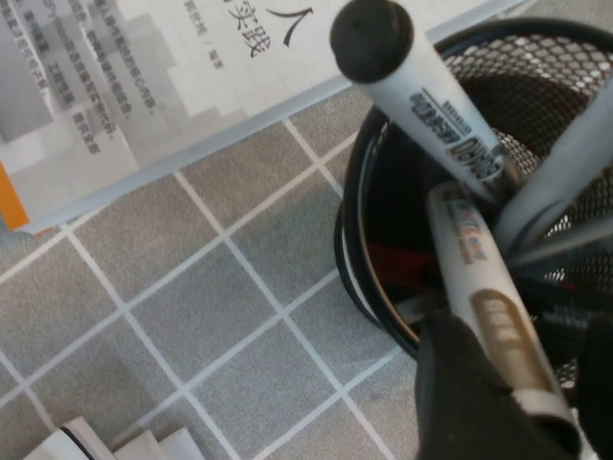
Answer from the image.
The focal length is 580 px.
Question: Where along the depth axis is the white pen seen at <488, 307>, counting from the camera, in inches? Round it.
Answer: About 5 inches.

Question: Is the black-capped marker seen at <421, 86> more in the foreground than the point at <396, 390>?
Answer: Yes.

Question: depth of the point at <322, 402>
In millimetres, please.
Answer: About 227 millimetres.

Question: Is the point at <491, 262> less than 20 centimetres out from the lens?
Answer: Yes.

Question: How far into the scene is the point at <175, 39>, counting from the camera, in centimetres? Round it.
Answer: About 22 centimetres.

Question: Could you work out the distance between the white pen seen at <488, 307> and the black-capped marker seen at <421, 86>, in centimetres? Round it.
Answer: About 5 centimetres.

